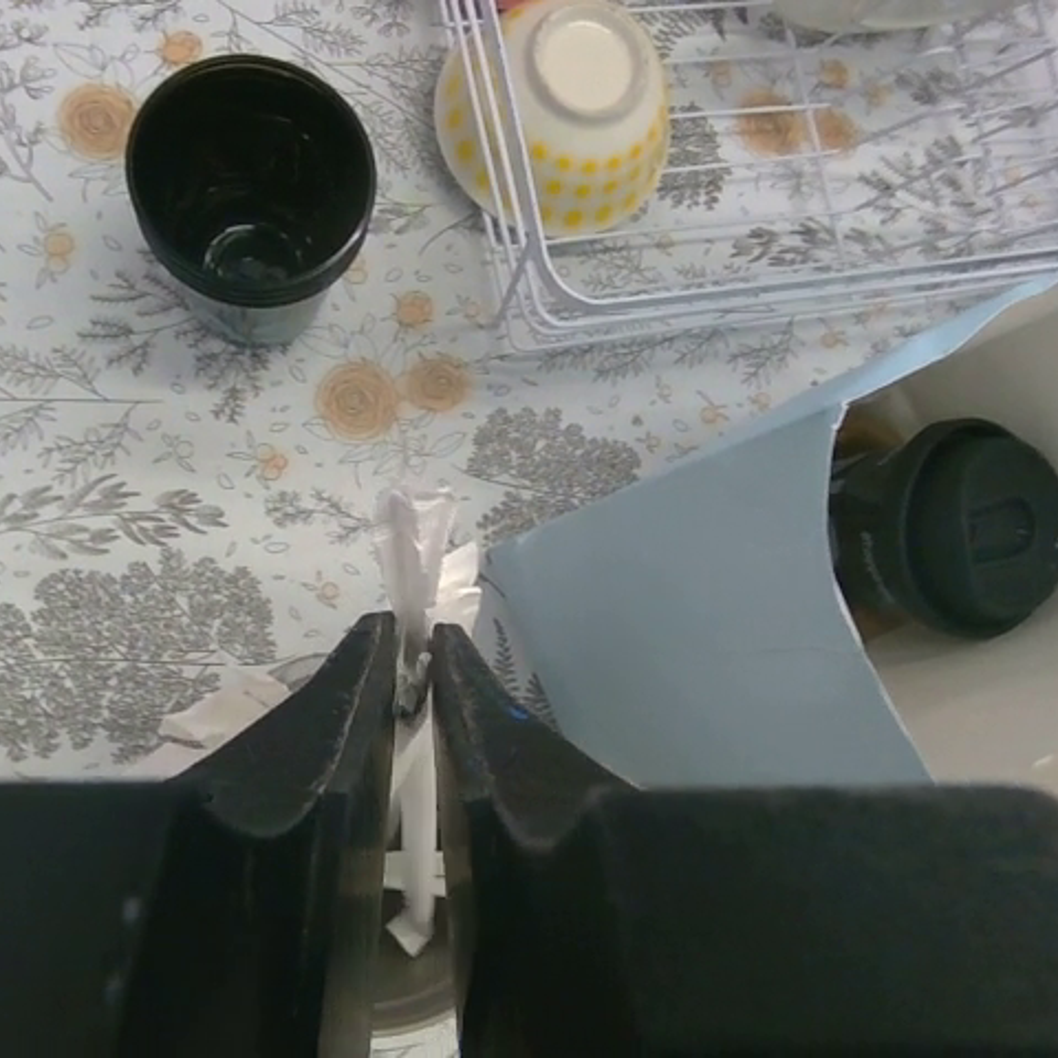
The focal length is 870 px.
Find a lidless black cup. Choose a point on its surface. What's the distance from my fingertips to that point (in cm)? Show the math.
Where the fingertips would meet: at (411, 641), depth ≈ 14.9 cm
Lidless black cup: at (252, 188), depth ≈ 37.2 cm
Forward = object depth − fingertip depth = 37.2 − 14.9 = 22.3 cm
Right of the fingertips ≈ -7.1 cm
Down from the fingertips ≈ -16.9 cm
Straight-line distance = √(forward² + right² + down²) = √(22.3² + (-7.1)² + (-16.9)²) = 28.9 cm
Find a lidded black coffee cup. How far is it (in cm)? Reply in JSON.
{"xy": [951, 530], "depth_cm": 32.2}
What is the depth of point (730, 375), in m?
0.461
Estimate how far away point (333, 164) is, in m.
0.336
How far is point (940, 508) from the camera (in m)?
0.325
